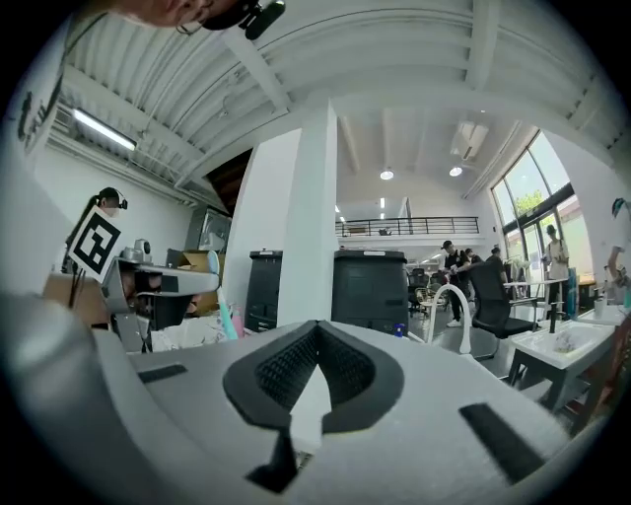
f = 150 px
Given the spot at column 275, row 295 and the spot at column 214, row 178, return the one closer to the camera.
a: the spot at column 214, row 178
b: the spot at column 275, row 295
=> b: the spot at column 275, row 295
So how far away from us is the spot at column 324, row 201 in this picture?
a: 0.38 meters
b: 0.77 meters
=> b: 0.77 meters
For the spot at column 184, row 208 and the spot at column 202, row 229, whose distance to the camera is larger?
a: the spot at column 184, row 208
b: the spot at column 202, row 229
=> a: the spot at column 184, row 208
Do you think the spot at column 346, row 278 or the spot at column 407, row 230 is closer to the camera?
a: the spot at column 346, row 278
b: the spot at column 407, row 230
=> a: the spot at column 346, row 278
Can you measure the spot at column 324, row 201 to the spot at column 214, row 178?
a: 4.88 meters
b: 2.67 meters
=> b: 2.67 meters
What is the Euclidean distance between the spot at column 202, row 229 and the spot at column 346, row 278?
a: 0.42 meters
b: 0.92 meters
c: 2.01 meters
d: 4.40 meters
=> c: 2.01 meters
